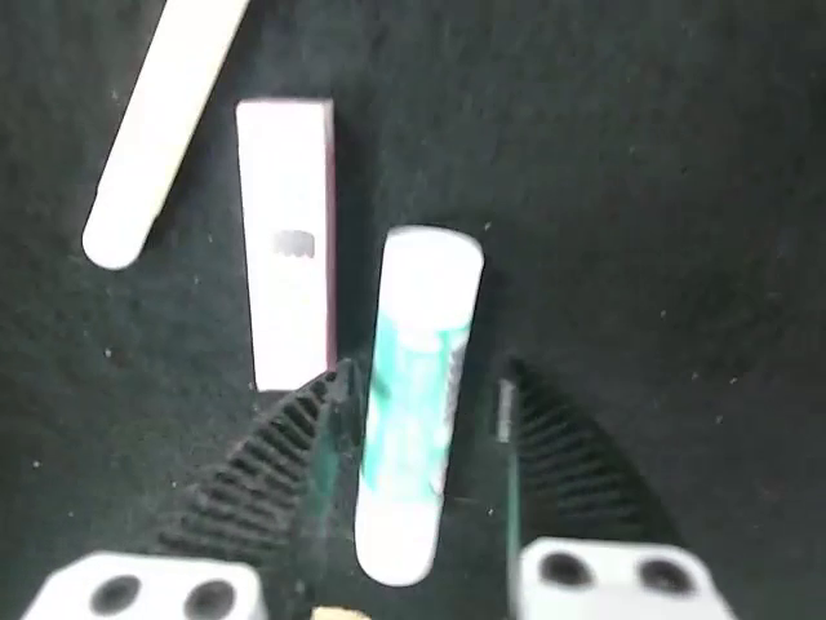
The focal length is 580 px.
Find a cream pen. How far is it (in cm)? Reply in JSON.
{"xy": [161, 129], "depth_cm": 12.0}
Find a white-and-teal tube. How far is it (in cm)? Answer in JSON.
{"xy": [413, 389], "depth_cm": 12.8}
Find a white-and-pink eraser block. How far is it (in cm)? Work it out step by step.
Location: (287, 238)
Opposite edges: (245, 245), (333, 243)
Span in the image = sqrt((333 - 245)^2 + (245 - 243)^2) = 88 px
Real span ≈ 1.8 cm
Distance from the camera = focal length * real span / span in the image = 580 * 1.8 / 88 = 11.9 cm
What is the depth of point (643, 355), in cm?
14.4
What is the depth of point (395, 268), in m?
0.121
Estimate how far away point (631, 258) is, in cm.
13.5
